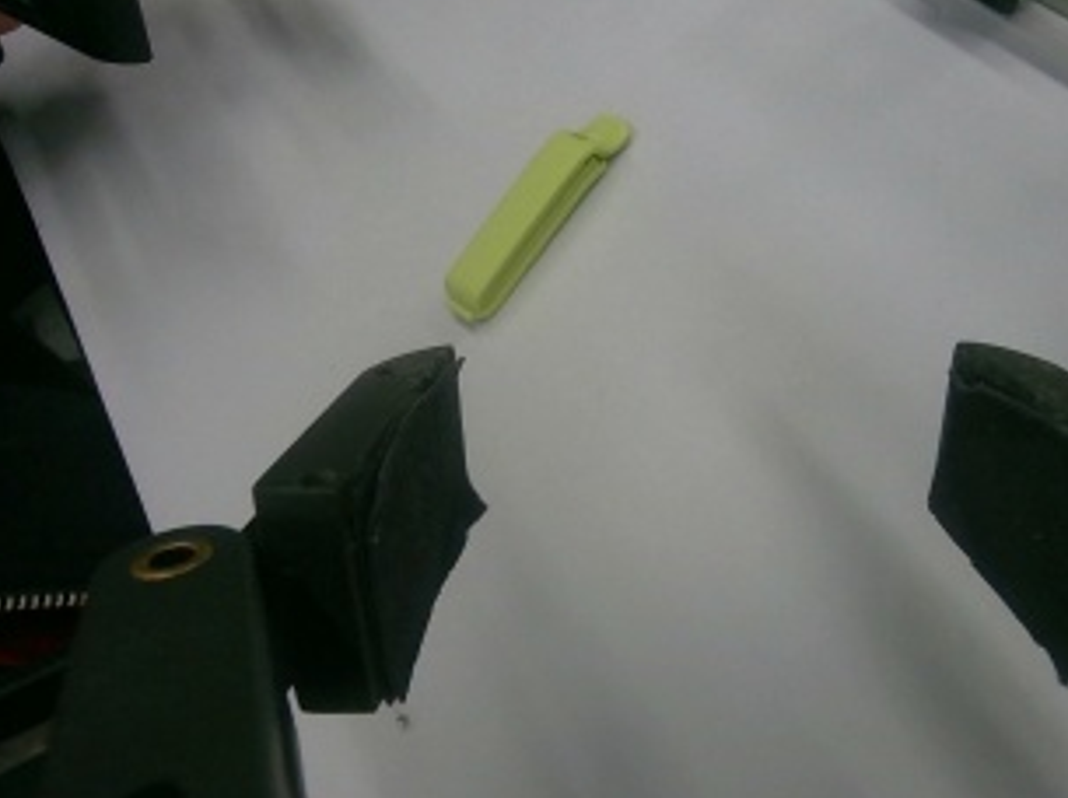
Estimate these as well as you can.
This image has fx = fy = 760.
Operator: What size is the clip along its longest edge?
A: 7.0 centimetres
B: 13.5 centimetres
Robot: A
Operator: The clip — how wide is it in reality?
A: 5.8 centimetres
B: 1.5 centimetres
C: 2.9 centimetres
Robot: B
